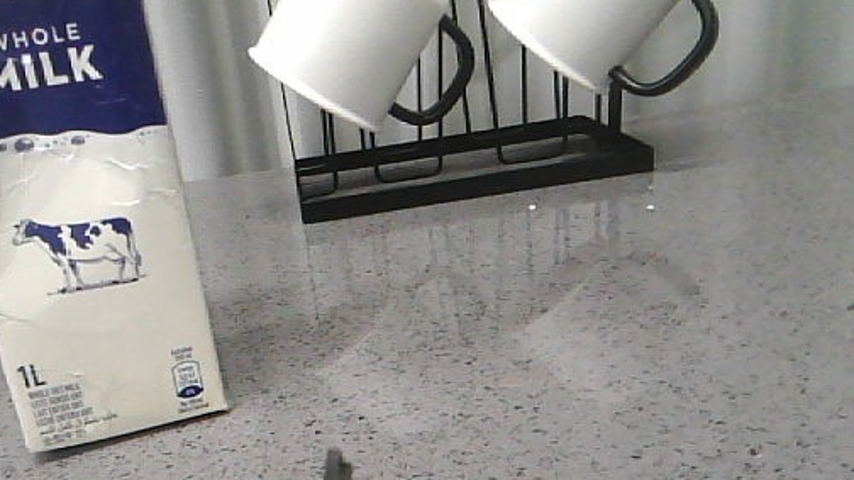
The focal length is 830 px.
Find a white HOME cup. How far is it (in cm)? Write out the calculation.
Location: (343, 43)
Opposite edges: (251, 55), (473, 55)
Size in the image = 473 - 251 = 222 px
Actual size ≈ 13.2 cm
Depth = focal length * actual size / size in the image = 830 * 13.2 / 222 = 49.4 cm
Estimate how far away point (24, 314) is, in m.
0.285
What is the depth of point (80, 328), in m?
0.292
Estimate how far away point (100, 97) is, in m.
0.266
